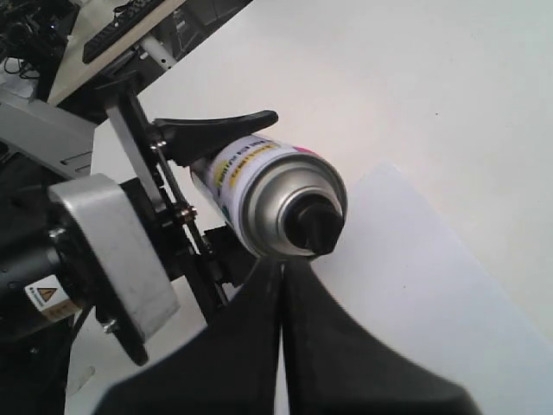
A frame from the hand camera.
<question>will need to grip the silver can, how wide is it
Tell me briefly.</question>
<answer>About 5.9 cm.</answer>
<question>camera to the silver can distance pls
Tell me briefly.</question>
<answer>The depth is 20.6 cm.</answer>
